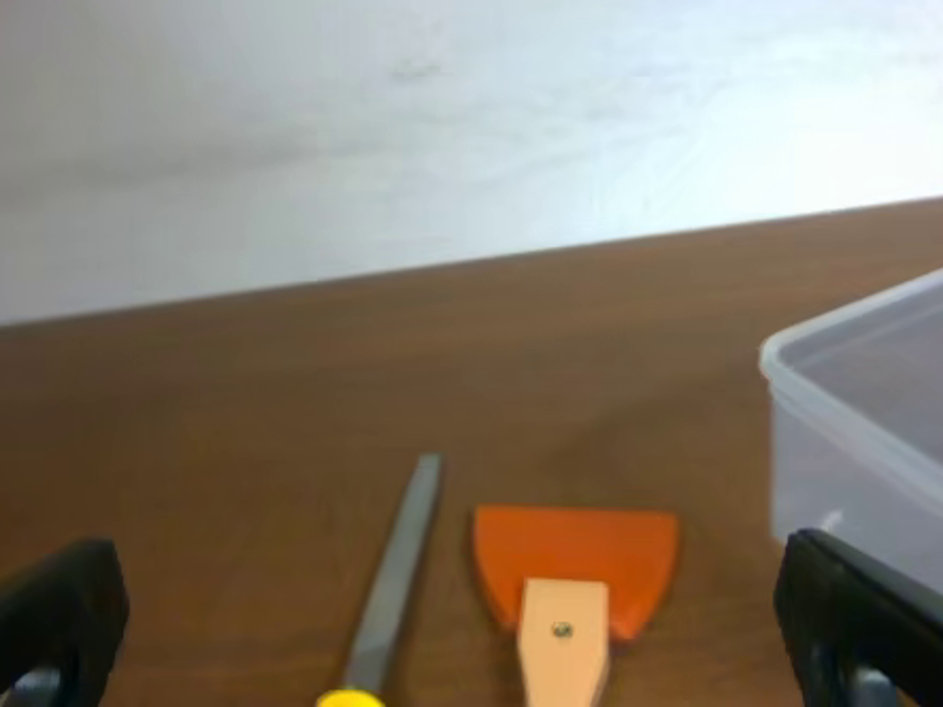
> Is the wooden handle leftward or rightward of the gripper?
Right for the wooden handle.
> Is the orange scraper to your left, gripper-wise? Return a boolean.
False
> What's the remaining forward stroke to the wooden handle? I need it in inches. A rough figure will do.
5 in more.
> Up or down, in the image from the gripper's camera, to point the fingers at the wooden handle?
Head down to aim at the wooden handle.
